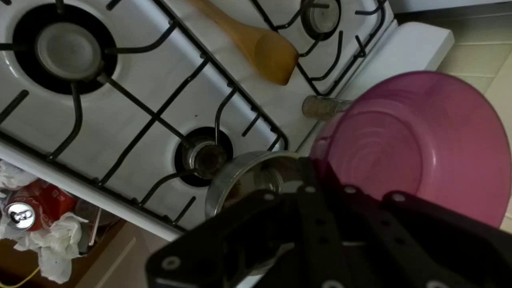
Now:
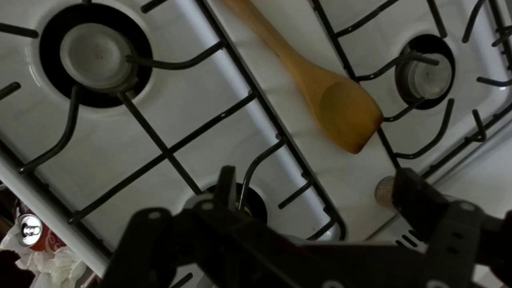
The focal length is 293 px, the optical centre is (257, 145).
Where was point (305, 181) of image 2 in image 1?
[255, 113]
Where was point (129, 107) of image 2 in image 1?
[118, 88]
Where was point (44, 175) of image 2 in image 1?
[60, 159]
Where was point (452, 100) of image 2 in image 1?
[341, 31]
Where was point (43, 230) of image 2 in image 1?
[35, 212]
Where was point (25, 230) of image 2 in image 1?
[17, 217]
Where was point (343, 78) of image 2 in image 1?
[267, 30]
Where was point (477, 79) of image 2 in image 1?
[355, 12]
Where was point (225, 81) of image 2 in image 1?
[179, 50]
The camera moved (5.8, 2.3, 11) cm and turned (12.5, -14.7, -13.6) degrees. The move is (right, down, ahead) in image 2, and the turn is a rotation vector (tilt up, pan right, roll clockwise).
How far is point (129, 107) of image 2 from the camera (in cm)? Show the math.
Match in image 1: (118, 88)
Lens distortion: small
Corrected for the turn = (118, 88) rotated by (-12.5, 14.7, 13.6) degrees = (212, 135)
Parallax in x = 212 - 129 = 83 px
Pixels from centre = 212 - 257 = -45 px
Depth = (focal length * move right - pixels from centre * move ahead) / parallax = (293 * 5.8 - (-45) * 11) / 83 = (1699.4 - (-495)) / 83 = 2194.4 / 83 = 26.4 cm
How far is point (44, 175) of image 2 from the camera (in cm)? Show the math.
Match in image 1: (60, 159)
Lens distortion: small
Corrected for the turn = (60, 159) rotated by (-12.5, 14.7, 13.6) degrees = (147, 184)
Parallax in x = 147 - 44 = 103 px
Pixels from centre = 147 - 257 = -110 px
Depth = (focal length * move right - pixels from centre * move ahead) / parallax = (293 * 5.8 - (-110) * 11) / 103 = (1699.4 - (-1210)) / 103 = 2909.4 / 103 = 28.2 cm
